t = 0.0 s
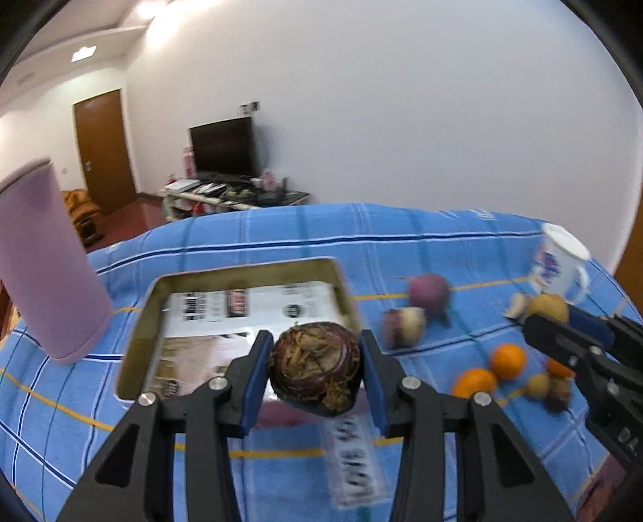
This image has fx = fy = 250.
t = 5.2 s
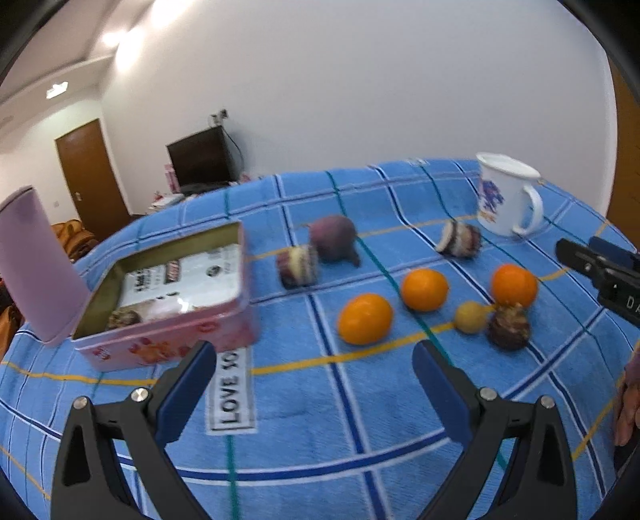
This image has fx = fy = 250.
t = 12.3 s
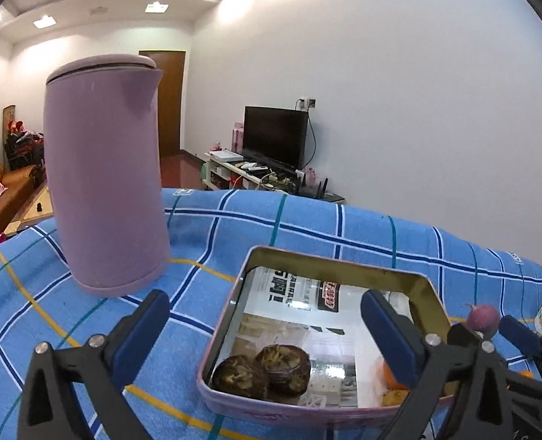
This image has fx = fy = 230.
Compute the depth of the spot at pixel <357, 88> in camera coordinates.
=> That's 50 in.
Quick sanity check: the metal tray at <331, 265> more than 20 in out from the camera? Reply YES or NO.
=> NO
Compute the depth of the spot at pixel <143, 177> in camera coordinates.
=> 8 in.
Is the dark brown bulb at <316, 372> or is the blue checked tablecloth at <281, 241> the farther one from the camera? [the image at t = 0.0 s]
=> the blue checked tablecloth
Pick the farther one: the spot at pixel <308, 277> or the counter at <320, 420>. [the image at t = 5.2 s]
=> That's the spot at pixel <308, 277>.
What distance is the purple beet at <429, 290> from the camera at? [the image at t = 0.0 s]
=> The depth is 9 in.
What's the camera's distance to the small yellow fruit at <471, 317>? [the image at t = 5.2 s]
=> Close to 6 in.
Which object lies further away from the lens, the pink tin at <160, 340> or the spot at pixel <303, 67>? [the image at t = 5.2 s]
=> That would be the spot at pixel <303, 67>.
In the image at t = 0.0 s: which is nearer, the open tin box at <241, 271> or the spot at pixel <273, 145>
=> The open tin box at <241, 271>.
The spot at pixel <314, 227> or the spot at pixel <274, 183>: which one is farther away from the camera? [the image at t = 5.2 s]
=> The spot at pixel <274, 183> lies farther out.
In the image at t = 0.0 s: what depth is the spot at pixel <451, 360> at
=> That's 8 in.
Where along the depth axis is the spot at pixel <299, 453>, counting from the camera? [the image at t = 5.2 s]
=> 5 in, roughly.
